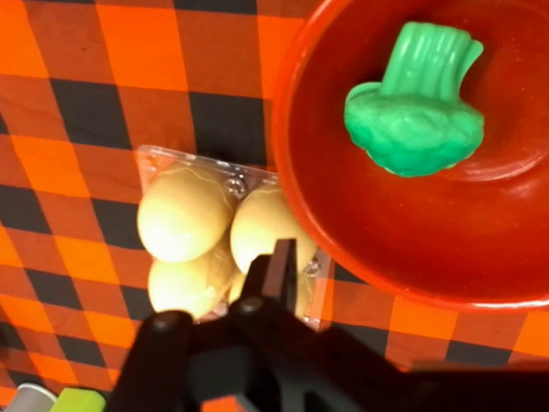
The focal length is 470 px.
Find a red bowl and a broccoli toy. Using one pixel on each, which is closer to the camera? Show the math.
Red bowl: pixel (535, 228), depth ~ 22.1 cm
Broccoli toy: pixel (415, 122), depth ~ 17.4 cm
Compare the depths: 17.4 < 22.1
Closer: broccoli toy
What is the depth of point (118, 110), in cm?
25.9
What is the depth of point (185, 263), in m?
0.241
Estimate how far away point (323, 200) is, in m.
0.209
